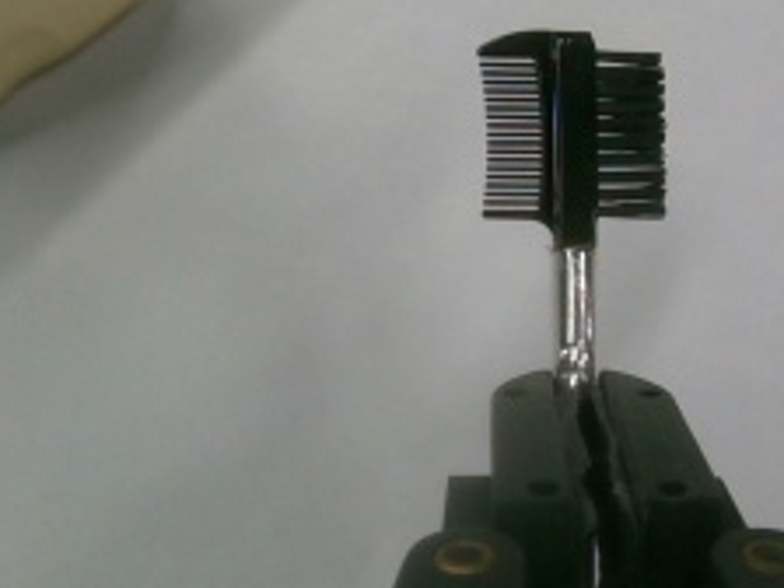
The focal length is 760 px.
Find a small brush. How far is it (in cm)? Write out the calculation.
Location: (572, 96)
Opposite edges: (572, 33), (572, 386)
Size in pixels = 386 - 33 = 353 px
Physical size ≈ 4.8 cm
Distance from the camera = focal length × physical size / size in pixels = 760 × 4.8 / 353 = 10.3 cm
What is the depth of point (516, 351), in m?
0.163
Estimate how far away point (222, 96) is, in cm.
17.0
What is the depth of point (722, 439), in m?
0.164
